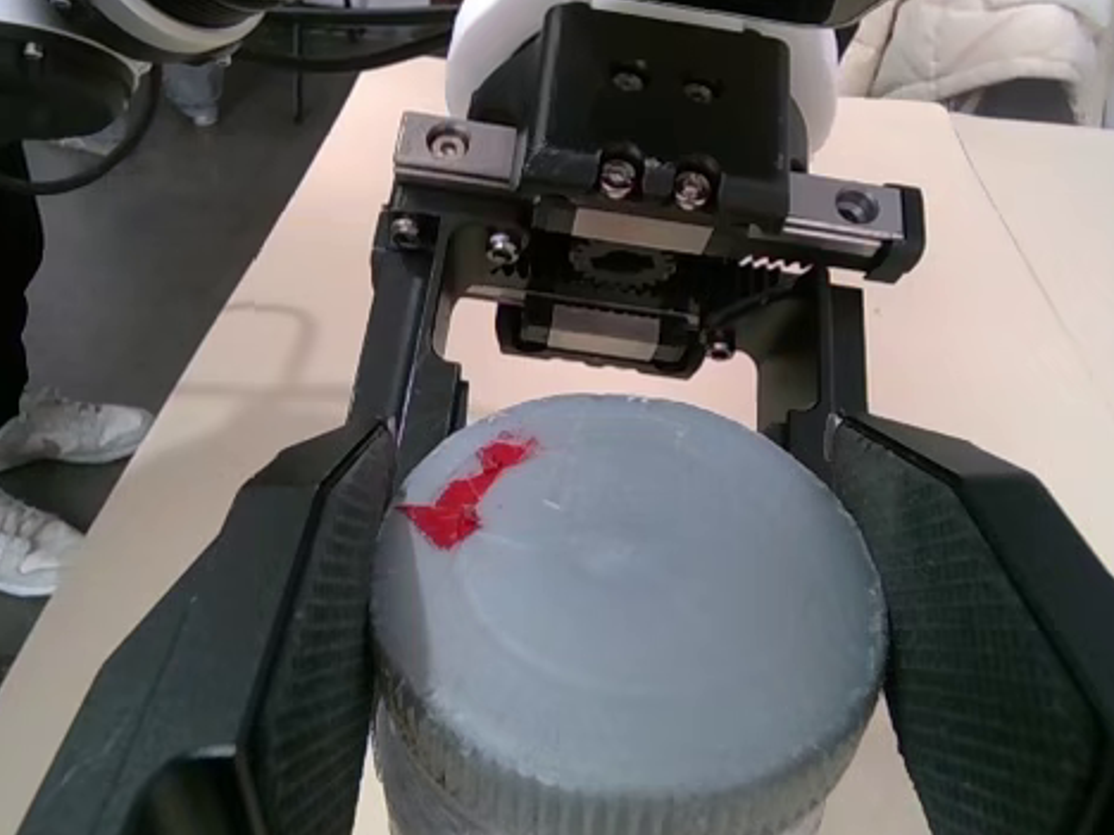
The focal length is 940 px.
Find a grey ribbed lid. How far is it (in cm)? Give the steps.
Location: (631, 626)
Endpoints: (375, 600), (881, 663)
Apparent size = √((881 - 375)² + (663 - 600)²) = 510 px
Physical size ≈ 4.4 cm
Depth = focal length × physical size / apparent size = 940 × 4.4 / 510 = 8.1 cm
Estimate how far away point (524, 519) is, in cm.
9.0
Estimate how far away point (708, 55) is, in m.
0.127
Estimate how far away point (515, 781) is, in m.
0.071
